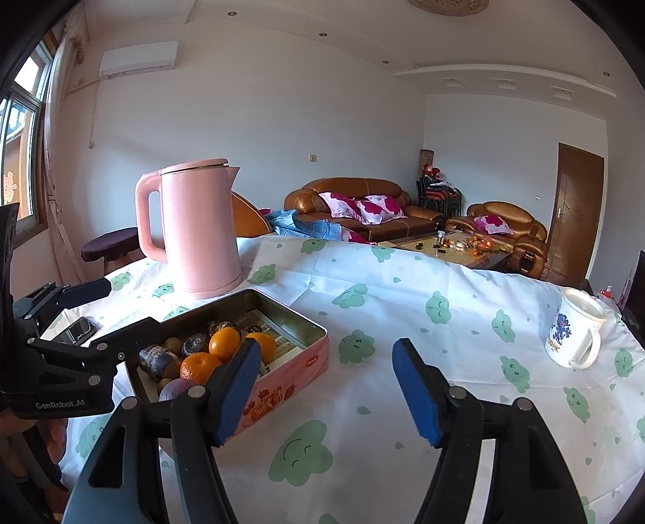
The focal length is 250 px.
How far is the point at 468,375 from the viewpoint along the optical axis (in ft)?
0.794

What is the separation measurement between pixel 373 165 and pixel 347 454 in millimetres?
3816

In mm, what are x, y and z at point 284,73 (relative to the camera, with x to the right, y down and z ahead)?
(-478, -2381, 2120)

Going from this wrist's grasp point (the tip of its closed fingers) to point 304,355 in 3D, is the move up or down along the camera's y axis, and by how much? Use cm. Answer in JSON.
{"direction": "down", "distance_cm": 3.6}

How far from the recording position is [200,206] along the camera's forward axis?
338 millimetres

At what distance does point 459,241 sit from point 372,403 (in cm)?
206.4

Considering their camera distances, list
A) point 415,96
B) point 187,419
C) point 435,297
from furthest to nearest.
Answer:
1. point 415,96
2. point 435,297
3. point 187,419

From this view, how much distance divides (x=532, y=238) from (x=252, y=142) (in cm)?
374.8

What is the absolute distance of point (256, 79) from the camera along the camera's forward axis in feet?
6.490

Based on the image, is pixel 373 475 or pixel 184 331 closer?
pixel 373 475

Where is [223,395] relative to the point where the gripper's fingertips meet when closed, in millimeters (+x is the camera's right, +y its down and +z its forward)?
(-38, 6, -52)

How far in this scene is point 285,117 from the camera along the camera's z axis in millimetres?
2379

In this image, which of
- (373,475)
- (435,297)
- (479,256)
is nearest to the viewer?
(373,475)

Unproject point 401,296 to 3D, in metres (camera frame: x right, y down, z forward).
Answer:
(0.127, 0.031, 0.400)

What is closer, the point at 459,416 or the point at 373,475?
the point at 459,416

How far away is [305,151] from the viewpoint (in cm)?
270.9

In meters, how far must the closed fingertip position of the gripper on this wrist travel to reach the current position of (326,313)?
0.237

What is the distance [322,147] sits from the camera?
2.818m

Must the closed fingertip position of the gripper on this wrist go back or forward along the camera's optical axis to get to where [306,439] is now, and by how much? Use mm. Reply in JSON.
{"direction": "forward", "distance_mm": 50}

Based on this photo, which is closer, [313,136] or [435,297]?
[435,297]

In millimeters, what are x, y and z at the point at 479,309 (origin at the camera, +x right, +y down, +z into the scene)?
(257, 53, 353)

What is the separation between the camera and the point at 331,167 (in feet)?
9.861

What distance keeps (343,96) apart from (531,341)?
3.515 metres

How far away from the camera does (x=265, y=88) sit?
82.27 inches

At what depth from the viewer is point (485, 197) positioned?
339.0 centimetres

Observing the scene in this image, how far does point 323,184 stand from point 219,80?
1731 mm

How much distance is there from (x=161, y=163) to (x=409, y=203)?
341.3 cm
